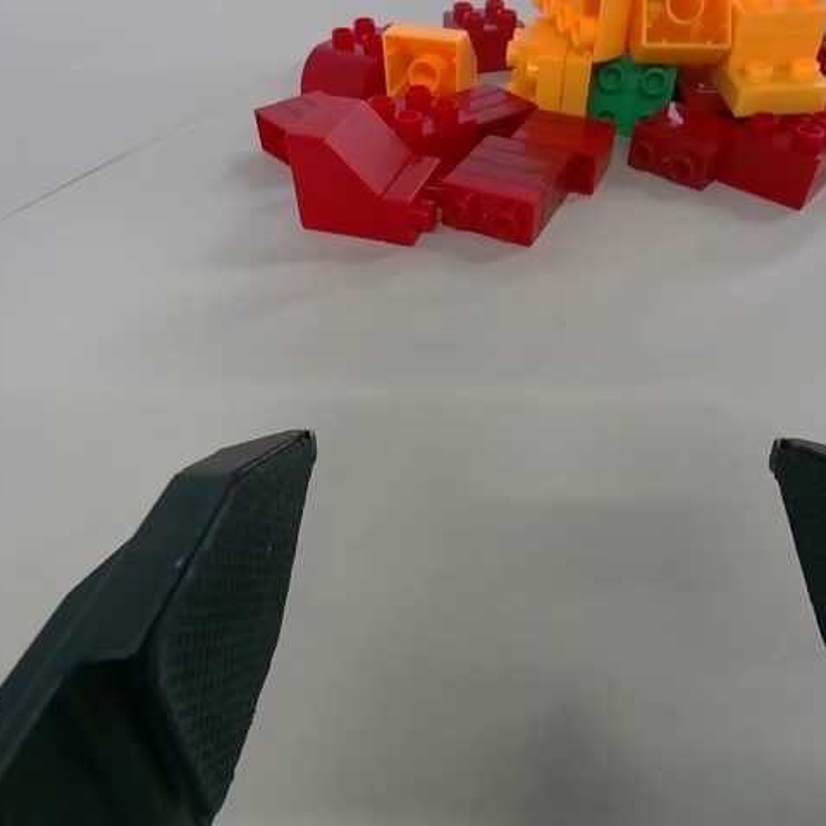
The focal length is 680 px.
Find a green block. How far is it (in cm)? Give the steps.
Location: (628, 90)
Opposite edges: (593, 88), (667, 105)
Size in pixels = sqrt((667 - 593)^2 + (105 - 88)^2) = 76 px
Real size ≈ 2.6 cm
Distance from the camera = focal length * real size / size in pixels = 680 * 2.6 / 76 = 23.3 cm
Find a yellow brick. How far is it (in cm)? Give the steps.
Location: (671, 30)
Opposite edges: (628, 32), (730, 32)
Size in pixels = 730 - 628 = 102 px
Real size ≈ 3.2 cm
Distance from the camera = focal length * real size / size in pixels = 680 * 3.2 / 102 = 21.3 cm
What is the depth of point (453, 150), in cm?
22.5
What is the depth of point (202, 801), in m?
0.065
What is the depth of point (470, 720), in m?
0.109
